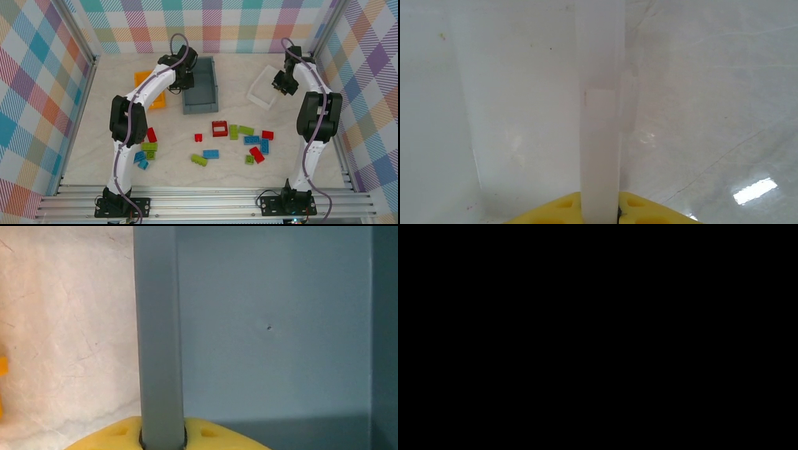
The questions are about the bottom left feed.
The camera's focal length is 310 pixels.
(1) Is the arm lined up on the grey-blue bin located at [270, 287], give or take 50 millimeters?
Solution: no
